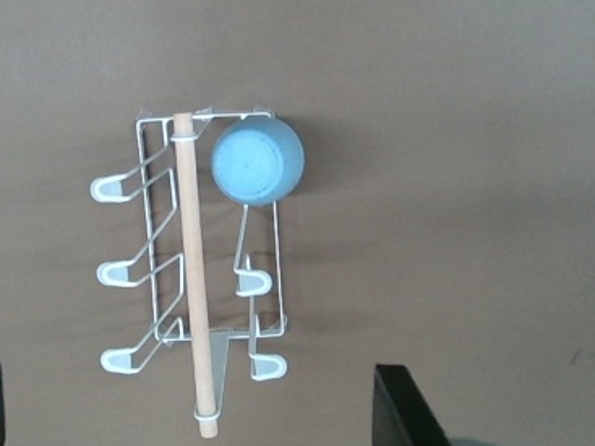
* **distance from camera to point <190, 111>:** 61 centimeters.
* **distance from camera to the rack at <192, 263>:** 46 centimeters.
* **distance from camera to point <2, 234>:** 63 centimeters.
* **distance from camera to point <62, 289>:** 64 centimeters.
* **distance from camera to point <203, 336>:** 48 centimeters.
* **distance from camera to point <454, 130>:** 63 centimeters.
